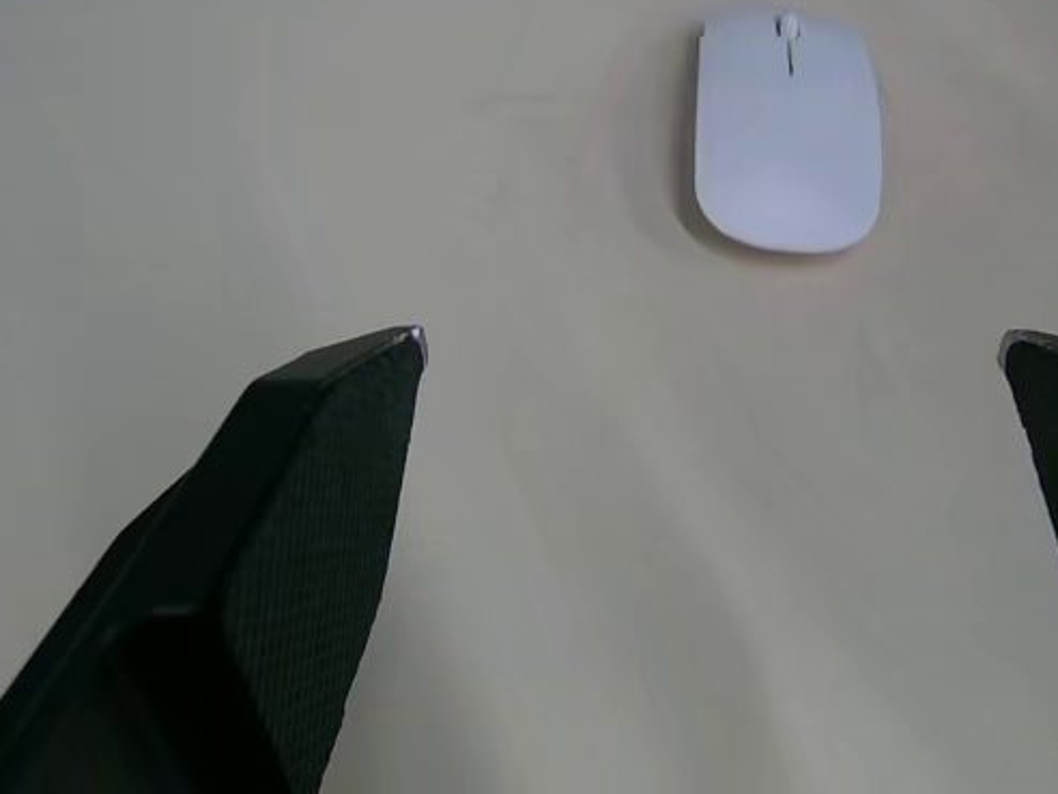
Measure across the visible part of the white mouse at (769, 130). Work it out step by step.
True size ~ 5.7 cm
Edges: (697, 130), (880, 130)
Apparent size = 880 - 697 = 183 px
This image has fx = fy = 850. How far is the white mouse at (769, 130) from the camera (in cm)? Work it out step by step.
Depth = focal length * true size / apparent size = 850 * 5.7 / 183 = 26.5 cm
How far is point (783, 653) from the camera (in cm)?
16.7
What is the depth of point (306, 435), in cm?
6.9
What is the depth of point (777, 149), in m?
0.26
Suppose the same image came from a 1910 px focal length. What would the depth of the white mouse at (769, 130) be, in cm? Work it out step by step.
Depth = focal length * true size / apparent size = 1910 * 5.7 / 183 = 59.5 cm
